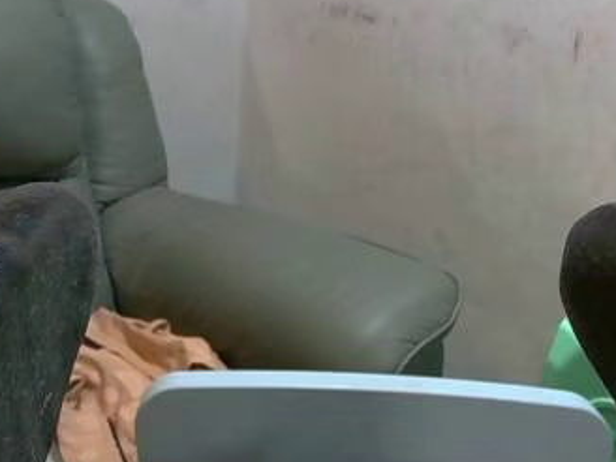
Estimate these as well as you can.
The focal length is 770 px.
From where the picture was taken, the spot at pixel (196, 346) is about 36.5 in away.
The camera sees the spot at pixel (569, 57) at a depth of 43.6 in.
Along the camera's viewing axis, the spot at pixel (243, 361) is 37.4 in out.
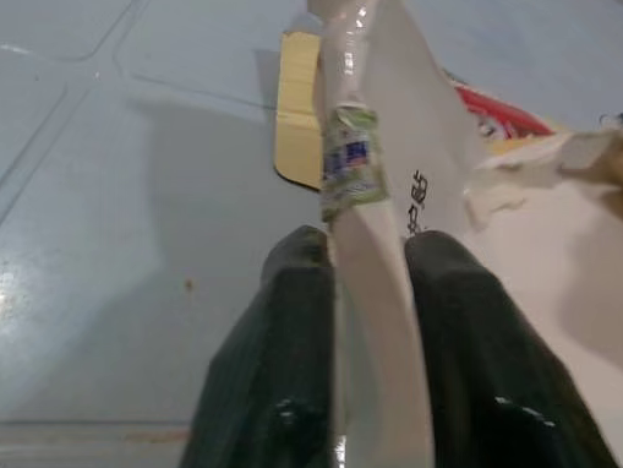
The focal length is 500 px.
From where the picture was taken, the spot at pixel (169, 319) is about 4.4 in away.
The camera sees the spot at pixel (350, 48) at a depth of 4.1 in.
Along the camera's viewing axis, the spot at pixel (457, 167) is 6.0 in out.
